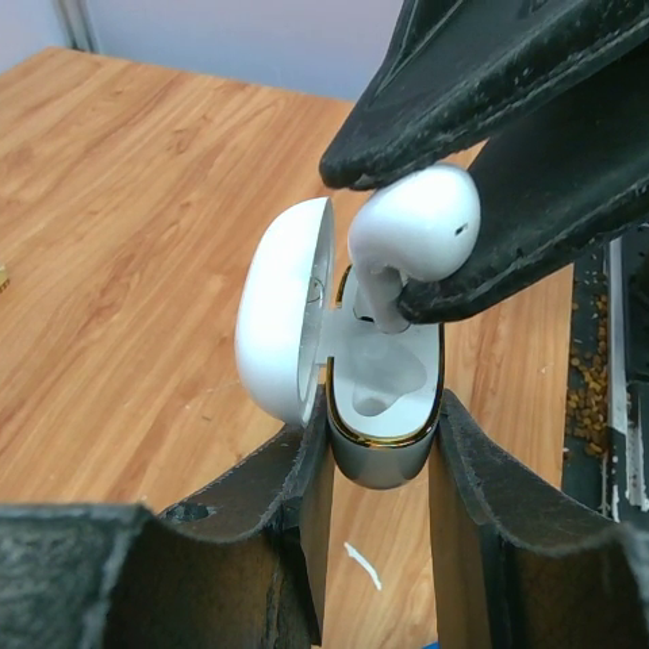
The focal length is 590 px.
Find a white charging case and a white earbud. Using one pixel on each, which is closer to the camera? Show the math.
White charging case: at (302, 331), depth ≈ 10.2 cm
White earbud: at (414, 230), depth ≈ 7.1 cm
Compare the depths: 7.1 < 10.2
Closer: white earbud
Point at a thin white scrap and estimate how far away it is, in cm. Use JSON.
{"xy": [353, 553], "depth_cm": 34.2}
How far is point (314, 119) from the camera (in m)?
0.69
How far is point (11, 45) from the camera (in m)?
0.72
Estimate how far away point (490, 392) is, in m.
0.43
